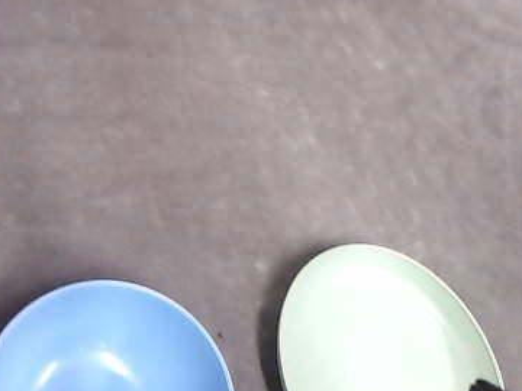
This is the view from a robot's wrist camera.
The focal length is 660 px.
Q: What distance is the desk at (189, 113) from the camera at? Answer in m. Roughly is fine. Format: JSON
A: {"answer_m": 0.53}
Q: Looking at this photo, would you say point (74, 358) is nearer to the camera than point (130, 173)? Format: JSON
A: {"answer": true}
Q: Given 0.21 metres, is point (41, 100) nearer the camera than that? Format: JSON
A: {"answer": false}
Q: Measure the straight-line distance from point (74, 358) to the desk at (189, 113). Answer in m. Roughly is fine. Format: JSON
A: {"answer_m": 0.23}
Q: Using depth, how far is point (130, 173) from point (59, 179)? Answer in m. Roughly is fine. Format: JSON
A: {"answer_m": 0.05}
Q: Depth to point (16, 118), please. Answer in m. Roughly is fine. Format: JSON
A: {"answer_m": 0.45}
